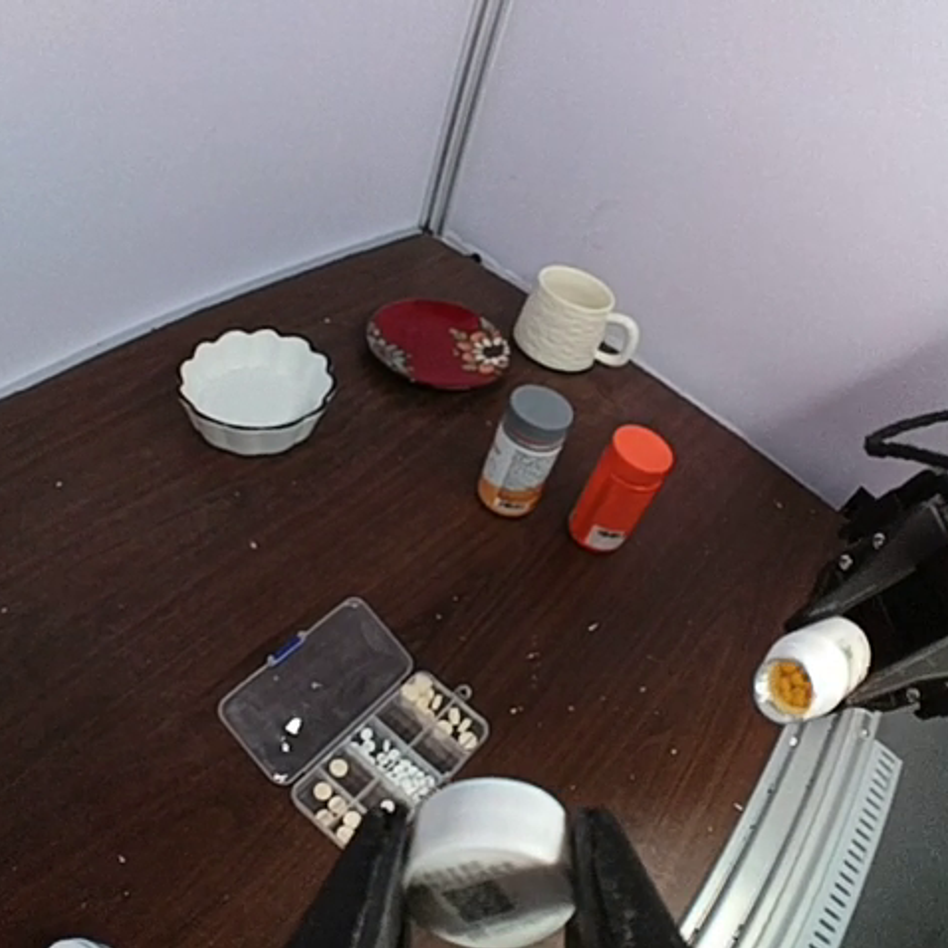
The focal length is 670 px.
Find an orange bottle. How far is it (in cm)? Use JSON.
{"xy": [635, 465], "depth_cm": 50.0}
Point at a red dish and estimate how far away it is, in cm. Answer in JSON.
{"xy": [433, 342], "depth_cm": 71.3}
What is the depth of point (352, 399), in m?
0.63
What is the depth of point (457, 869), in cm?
7.8
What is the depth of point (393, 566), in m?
0.51
